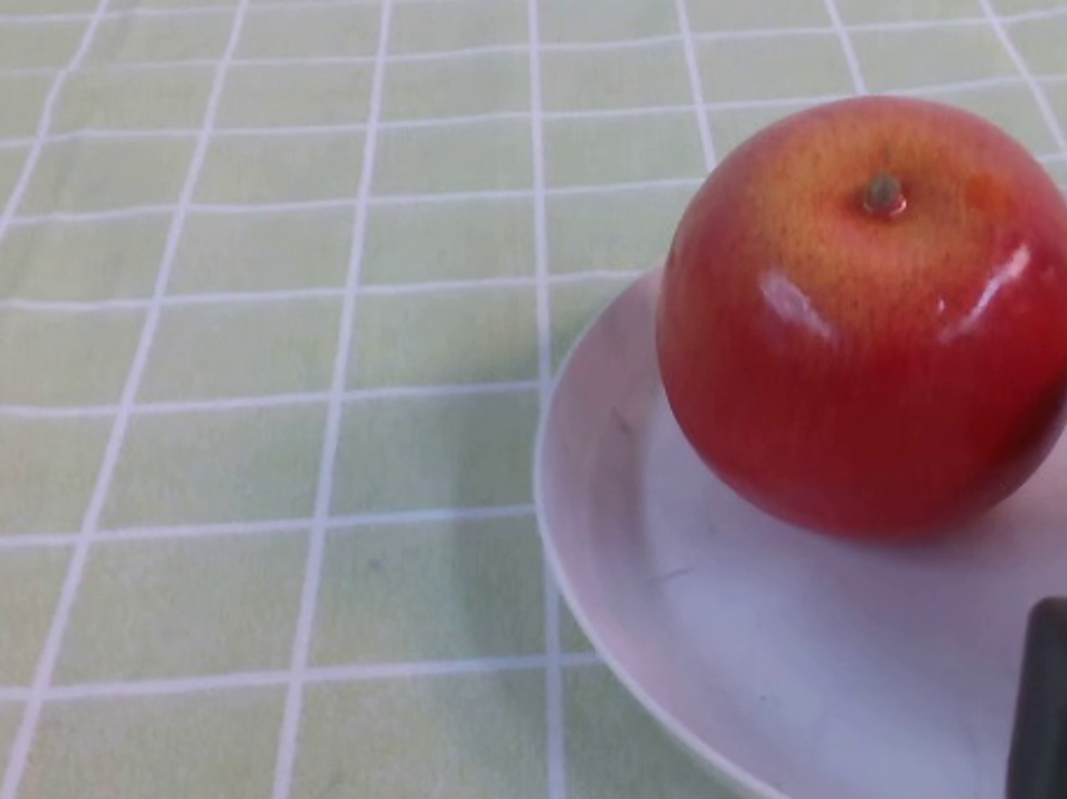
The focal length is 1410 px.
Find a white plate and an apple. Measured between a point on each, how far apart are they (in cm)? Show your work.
White plate: at (834, 678), depth ≈ 25.8 cm
Apple: at (876, 304), depth ≈ 23.2 cm
Gap in the image plane ≈ 6.7 cm
Depth gap = 25.8 - 23.2 = 2.6 cm
Distance = sqrt(gap in the image plane^2 + depth gap^2) = sqrt(6.7^2 + 2.6^2) = 7.2 cm
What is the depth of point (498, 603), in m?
0.279
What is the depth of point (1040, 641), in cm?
11.0
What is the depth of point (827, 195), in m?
0.241
